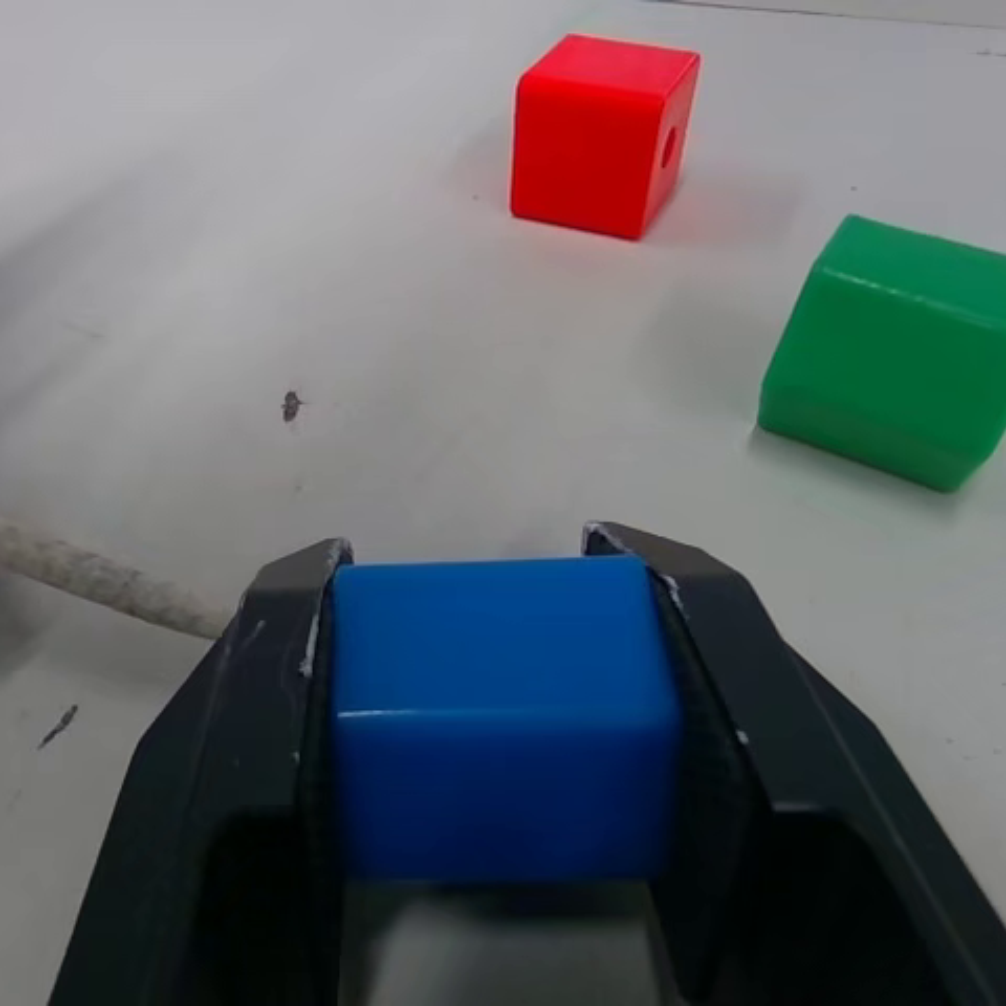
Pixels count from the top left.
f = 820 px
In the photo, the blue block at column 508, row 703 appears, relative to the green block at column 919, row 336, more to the left.
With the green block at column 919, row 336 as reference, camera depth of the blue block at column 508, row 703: closer.
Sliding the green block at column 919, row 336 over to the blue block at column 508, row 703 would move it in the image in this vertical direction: down.
